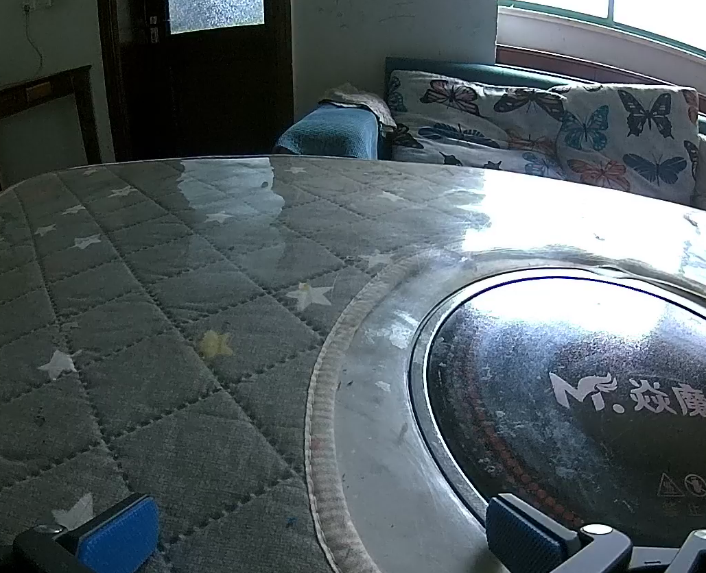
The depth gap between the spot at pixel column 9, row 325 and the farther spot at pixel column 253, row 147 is 1.988 m.
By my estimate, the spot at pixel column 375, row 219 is 0.369 m from the camera.
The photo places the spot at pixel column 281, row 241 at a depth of 0.332 m.
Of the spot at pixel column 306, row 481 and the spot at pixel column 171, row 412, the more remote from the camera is the spot at pixel column 171, row 412.
